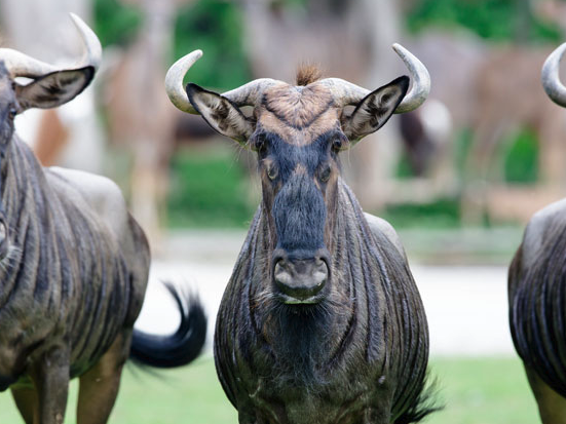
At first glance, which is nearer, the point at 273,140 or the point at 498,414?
the point at 273,140

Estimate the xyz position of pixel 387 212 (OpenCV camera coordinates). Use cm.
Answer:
(203, 0, 4857)

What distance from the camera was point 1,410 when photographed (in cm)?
2331

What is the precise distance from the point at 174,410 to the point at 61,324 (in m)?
8.37

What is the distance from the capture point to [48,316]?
14422 millimetres

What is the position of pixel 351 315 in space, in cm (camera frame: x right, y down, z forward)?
(35, 53, 1290)

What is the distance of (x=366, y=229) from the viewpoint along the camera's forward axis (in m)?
13.9

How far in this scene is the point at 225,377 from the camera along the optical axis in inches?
536

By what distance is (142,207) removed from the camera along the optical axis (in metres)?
41.4

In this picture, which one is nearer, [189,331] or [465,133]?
[189,331]

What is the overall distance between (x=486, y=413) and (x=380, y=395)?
362 inches

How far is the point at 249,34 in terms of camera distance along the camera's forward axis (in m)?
47.7

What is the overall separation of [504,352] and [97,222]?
12.5 metres

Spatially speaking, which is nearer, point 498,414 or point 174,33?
point 498,414

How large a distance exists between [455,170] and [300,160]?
1915 inches

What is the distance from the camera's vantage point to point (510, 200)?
47837 mm

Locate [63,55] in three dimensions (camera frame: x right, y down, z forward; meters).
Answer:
(-3.42, -2.43, 39.01)

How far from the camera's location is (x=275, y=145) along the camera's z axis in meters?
12.3

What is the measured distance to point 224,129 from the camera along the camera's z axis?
13.2 meters

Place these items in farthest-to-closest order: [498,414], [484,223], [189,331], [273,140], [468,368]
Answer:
[484,223] > [468,368] > [498,414] > [189,331] > [273,140]

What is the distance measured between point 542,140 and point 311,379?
34119mm

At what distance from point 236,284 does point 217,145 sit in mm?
35332

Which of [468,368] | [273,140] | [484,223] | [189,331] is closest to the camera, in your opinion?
[273,140]
